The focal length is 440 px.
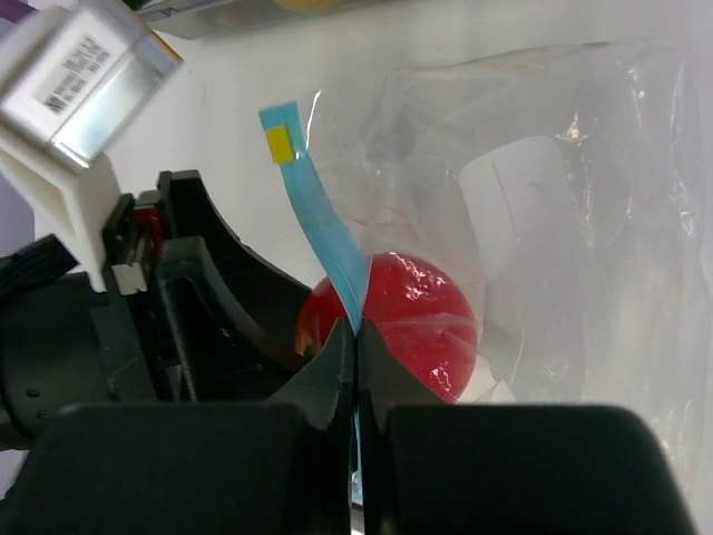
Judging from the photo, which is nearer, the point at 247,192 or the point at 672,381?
the point at 672,381

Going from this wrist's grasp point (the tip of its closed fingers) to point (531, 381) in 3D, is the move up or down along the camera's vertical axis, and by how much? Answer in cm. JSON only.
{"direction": "down", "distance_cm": 4.9}

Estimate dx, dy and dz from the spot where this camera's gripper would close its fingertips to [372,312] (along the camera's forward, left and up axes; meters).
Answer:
(0.017, -0.006, 0.004)

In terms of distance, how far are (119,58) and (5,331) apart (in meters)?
0.093

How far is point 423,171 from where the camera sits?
30.1 cm

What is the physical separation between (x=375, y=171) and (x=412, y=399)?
0.258m

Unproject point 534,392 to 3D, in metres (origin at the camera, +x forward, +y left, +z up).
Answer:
(0.272, -0.108, -0.075)

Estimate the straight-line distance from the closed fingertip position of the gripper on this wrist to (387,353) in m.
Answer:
0.041

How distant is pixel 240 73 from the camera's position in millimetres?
381

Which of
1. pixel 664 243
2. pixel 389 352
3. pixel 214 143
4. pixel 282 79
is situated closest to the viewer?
pixel 389 352

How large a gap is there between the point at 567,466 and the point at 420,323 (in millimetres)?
139

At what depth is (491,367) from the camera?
0.933 ft

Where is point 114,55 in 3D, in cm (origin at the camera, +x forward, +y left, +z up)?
(11.0, 6.3, 5.5)

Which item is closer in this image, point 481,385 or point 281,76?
point 481,385

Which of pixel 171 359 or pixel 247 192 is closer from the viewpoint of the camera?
pixel 171 359

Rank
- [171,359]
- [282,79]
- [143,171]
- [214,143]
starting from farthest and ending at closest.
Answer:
1. [143,171]
2. [214,143]
3. [282,79]
4. [171,359]

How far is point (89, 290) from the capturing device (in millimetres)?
140

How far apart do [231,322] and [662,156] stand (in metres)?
0.240

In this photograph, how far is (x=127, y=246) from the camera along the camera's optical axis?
131 millimetres

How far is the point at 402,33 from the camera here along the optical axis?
303 mm

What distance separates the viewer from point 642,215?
238 millimetres

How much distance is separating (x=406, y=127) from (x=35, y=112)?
23.6cm

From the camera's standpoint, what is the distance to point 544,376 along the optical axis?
26.8cm

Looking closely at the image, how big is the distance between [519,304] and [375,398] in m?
0.216

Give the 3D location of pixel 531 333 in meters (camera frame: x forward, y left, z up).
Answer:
(0.271, -0.106, -0.038)

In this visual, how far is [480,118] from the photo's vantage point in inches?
11.00

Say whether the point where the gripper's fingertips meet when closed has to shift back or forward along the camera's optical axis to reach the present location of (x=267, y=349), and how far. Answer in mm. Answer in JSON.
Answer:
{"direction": "back", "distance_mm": 20}
